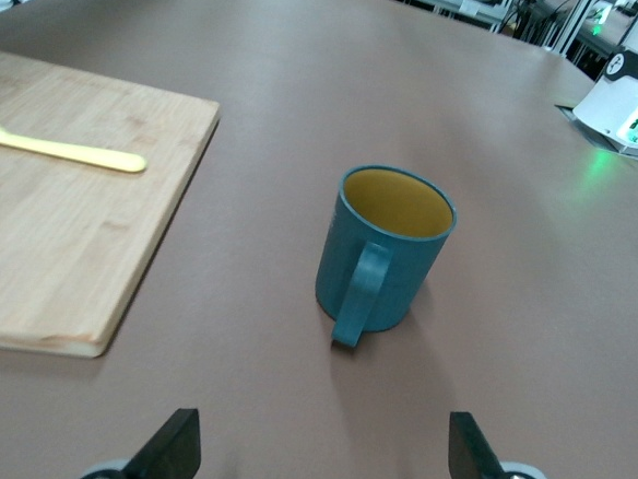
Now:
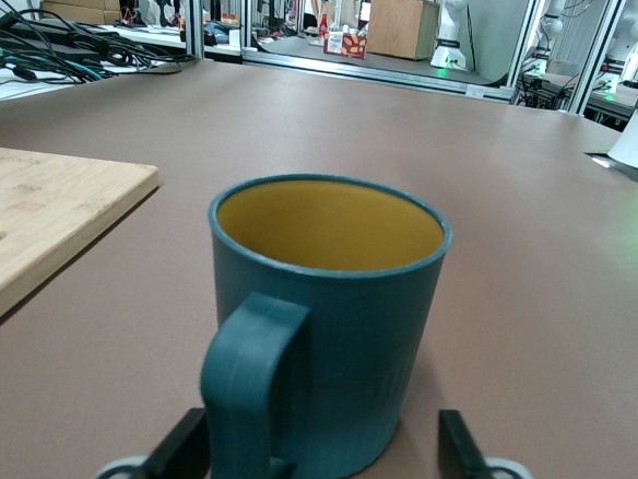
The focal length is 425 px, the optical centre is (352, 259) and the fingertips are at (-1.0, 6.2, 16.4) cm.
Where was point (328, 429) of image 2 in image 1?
[383, 305]
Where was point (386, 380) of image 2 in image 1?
[411, 285]
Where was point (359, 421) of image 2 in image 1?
[397, 304]
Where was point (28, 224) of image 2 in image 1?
[156, 157]
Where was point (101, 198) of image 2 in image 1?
[192, 134]
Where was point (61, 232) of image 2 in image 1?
[181, 165]
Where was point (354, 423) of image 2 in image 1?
[395, 304]
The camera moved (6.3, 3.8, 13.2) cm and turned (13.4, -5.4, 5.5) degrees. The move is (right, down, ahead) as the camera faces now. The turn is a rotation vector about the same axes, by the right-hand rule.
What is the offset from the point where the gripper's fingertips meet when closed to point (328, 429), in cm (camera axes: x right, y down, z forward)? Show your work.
Match in image 1: (383, 305)
Lens distortion: small
Without the rotation = (383, 305) rotated by (-13.4, 5.4, -5.5) degrees = (436, 406)
Parallax in x = 436 - 328 = 108 px
Pixels from centre = 436 - 352 = 84 px
Depth = (focal length · move right - pixels from centre · move ahead) / parallax = (425 · 6.3 - 84 · 13.2) / 108 = (2677.5 - 1108.8) / 108 = 1568.7 / 108 = 14.5 cm
Right of the camera = (x - centre x) · depth / focal length = (328 - 352) · 14.5 / 425 = -0.8 cm
Down from the camera = (y - centre y) · depth / focal length = (429 - 259) · 14.5 / 425 = 5.8 cm
Offset = (right, down, depth) - fingertips = (-0.8, 5.8, 14.5) - (-1.0, 6.2, 16.4) = (0.2, -0.4, -1.9) cm
Would the fingertips close on that exact spot? yes
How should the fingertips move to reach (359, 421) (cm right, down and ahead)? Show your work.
Match in image 1: (397, 304)
Lens distortion: small
Without the rotation = (397, 304) rotated by (-13.4, 5.4, -5.5) degrees = (451, 404)
Parallax in x = 451 - 359 = 92 px
Pixels from centre = 451 - 352 = 99 px
Depth = (focal length · move right - pixels from centre · move ahead) / parallax = (425 · 6.3 - 99 · 13.2) / 92 = (2677.5 - 1306.8) / 92 = 1370.7 / 92 = 14.9 cm
Right of the camera = (x - centre x) · depth / focal length = (359 - 352) · 14.9 / 425 = 0.2 cm
Down from the camera = (y - centre y) · depth / focal length = (421 - 259) · 14.9 / 425 = 5.7 cm
Offset = (right, down, depth) - fingertips = (0.2, 5.7, 14.9) - (-1.0, 6.2, 16.4) = (1.2, -0.5, -1.5) cm
Would the fingertips close on that exact spot? yes
